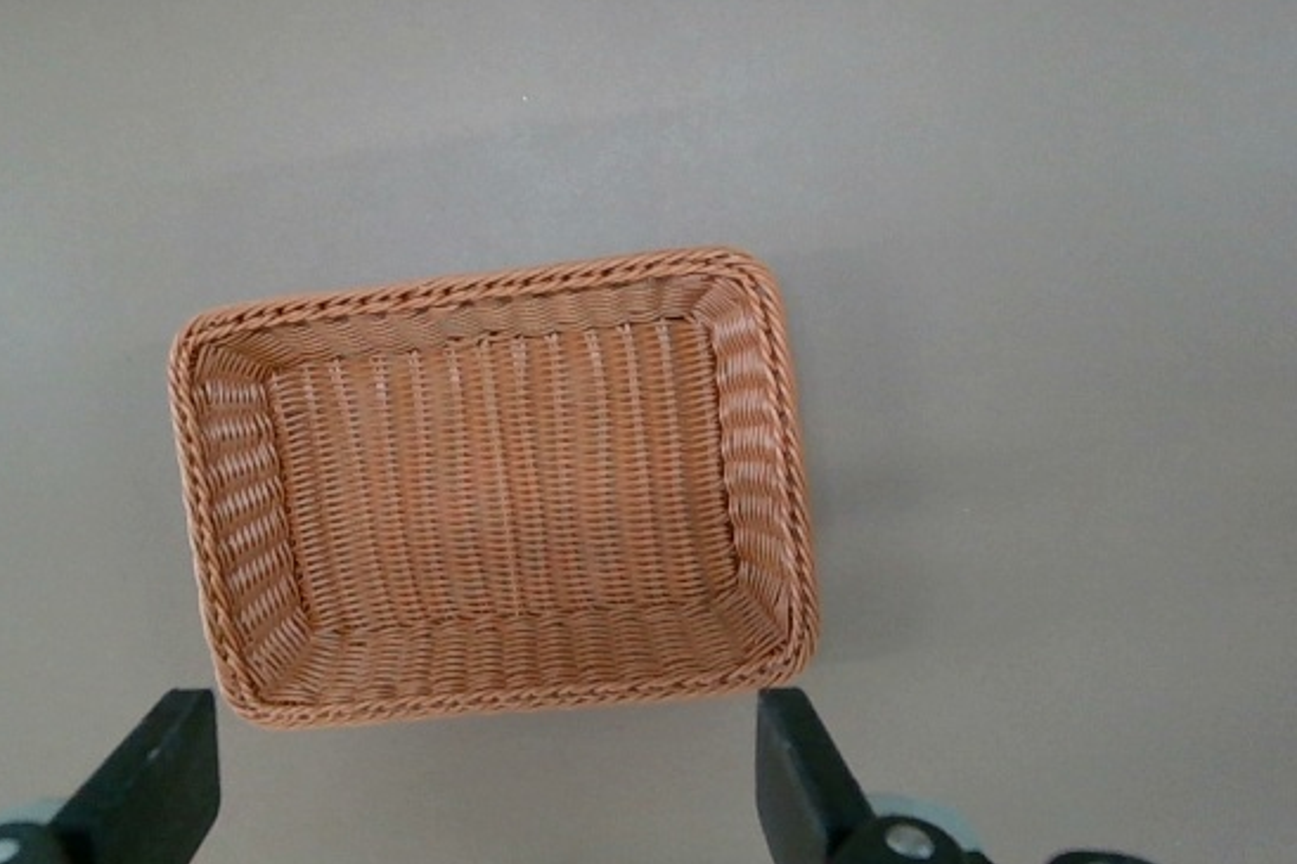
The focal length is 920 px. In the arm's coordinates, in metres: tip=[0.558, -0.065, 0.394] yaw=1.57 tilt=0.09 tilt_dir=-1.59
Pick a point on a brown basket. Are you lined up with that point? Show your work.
Brown basket: pixel (488, 493)
Where the gripper would land: (588, 411)
Offset right in the picture ≈ -0.061 m
Offset up in the picture ≈ -0.050 m
Picture right, in the arm's axes = (cos(yaw), sin(yaw)) = (cos(1.57), sin(1.57)) = (0.001, 1.000)
Picture up, in the arm's axes = (-sin(yaw), cos(yaw)) = (-1.000, 0.001)
Move = offset right · picture right + offset up · picture up = -0.061 · (0.001, 1.000) + (-0.050) · (-1.000, 0.001) = (0.050, -0.061) m
Target = tip + move = (0.558, -0.065) + (0.050, -0.061) = (0.608, -0.126) m
Distance to move = √(0.050² + (-0.061)²) = 0.079 m
Lined up (within 0.02 m)? 0.079 ≥ 0.02, so no
